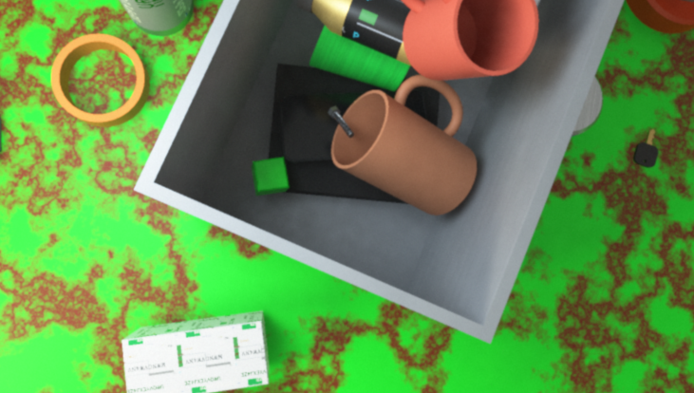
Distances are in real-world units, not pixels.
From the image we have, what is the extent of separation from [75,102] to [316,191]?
0.272 meters

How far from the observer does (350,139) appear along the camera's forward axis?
1.617ft

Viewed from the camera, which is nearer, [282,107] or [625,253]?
[282,107]

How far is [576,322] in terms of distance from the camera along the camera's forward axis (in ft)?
1.982

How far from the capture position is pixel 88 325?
1.741 feet

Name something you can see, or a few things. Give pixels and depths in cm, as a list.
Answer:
- bottle (359, 15): 43.9 cm
- key (646, 152): 62.8 cm
- mug (481, 26): 43.7 cm

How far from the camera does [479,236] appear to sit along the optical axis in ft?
1.437

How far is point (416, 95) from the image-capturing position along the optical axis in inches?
21.70

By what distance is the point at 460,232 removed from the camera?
1.598 feet

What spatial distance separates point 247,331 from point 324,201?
0.164 metres

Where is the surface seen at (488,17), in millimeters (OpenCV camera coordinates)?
(112, -143, 425)

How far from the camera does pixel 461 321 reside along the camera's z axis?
360 mm

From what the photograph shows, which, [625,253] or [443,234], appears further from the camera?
[625,253]

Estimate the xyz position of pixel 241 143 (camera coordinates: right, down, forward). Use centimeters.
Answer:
(-11.4, -5.7, 56.4)

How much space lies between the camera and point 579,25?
1.413 ft

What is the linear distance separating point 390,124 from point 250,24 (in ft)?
0.455

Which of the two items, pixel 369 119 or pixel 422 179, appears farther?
pixel 369 119

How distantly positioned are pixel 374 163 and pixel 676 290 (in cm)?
42.8
